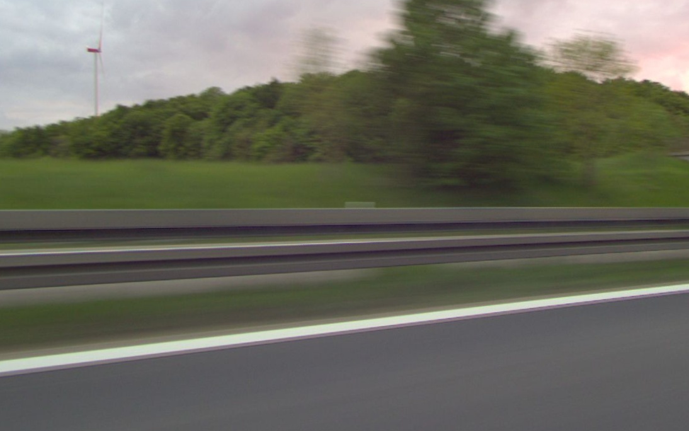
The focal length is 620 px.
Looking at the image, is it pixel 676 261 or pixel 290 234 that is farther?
pixel 676 261

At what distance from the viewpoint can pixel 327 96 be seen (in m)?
29.5

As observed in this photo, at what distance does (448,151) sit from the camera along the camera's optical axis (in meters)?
34.8

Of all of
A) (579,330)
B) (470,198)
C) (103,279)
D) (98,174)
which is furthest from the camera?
(470,198)

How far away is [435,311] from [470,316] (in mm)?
502

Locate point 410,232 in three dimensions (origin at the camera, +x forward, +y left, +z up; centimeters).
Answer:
(1044, -111, -26)

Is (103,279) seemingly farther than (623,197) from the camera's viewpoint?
No

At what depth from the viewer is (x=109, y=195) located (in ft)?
77.1

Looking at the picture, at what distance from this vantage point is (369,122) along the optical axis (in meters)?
35.1

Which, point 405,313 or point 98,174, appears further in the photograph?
point 98,174

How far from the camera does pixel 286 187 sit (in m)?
28.1

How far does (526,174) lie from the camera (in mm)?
32668

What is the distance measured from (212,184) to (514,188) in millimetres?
17626

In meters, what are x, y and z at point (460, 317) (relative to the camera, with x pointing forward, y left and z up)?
(7.00, -1.31, -1.10)

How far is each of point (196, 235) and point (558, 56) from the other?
3571 centimetres

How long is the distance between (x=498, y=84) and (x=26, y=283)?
2751 centimetres

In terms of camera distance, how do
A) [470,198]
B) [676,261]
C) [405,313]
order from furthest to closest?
1. [470,198]
2. [676,261]
3. [405,313]

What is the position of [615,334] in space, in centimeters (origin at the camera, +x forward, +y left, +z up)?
(638, -278, -117)

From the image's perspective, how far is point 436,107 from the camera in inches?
1288

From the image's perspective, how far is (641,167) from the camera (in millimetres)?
51872

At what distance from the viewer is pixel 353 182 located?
3002cm

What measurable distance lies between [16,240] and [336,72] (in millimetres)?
24513

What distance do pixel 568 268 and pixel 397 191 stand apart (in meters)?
20.0
